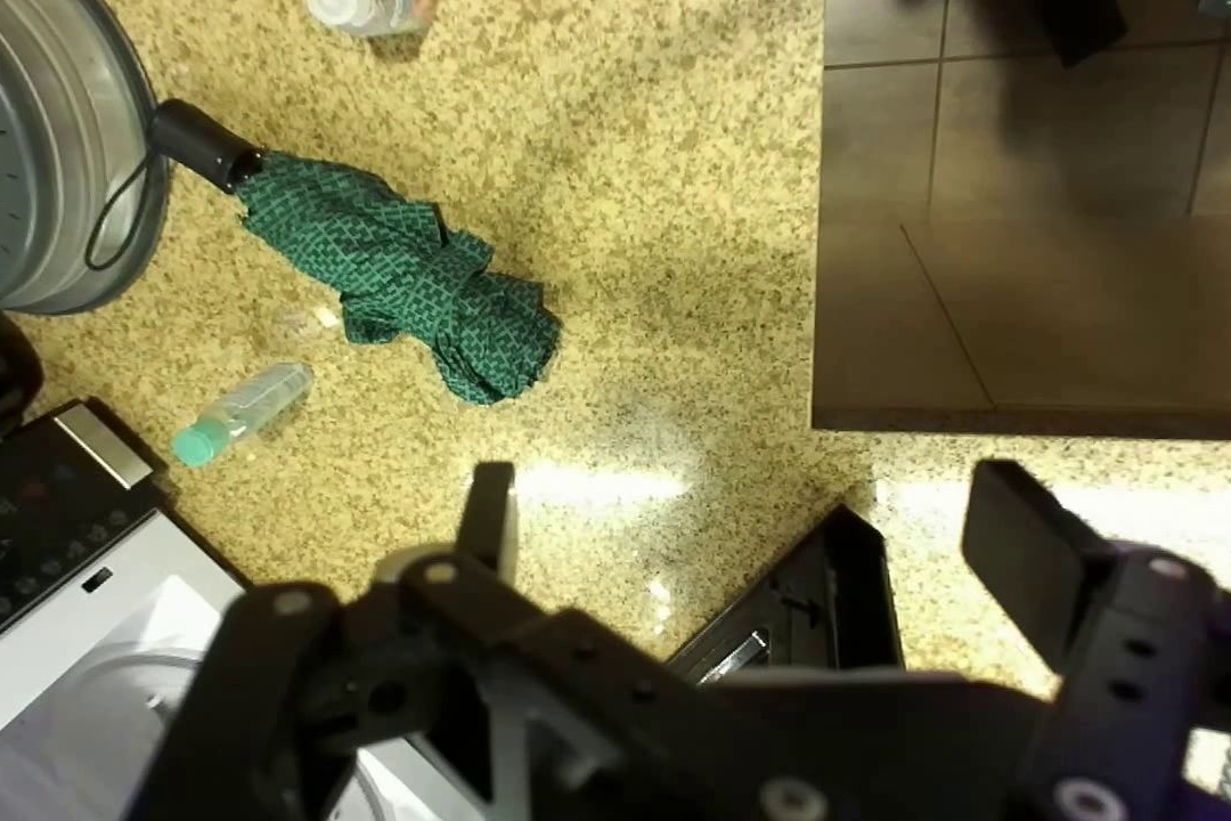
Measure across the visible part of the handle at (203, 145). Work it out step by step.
Physical span ≈ 6.6 cm
Opposite edges: (153, 115), (252, 174)
Span in the image = √((252 − 153)² + (174 − 115)²) = 115 px
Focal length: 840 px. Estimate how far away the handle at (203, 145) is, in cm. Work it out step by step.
Distance = focal length × physical span / span in the image = 840 × 6.6 / 115 = 48.2 cm
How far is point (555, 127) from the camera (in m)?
0.488
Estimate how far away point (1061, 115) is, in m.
1.191
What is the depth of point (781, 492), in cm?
55.5
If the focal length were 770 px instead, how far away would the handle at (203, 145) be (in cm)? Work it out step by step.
Distance = focal length × physical span / span in the image = 770 × 6.6 / 115 = 44.2 cm
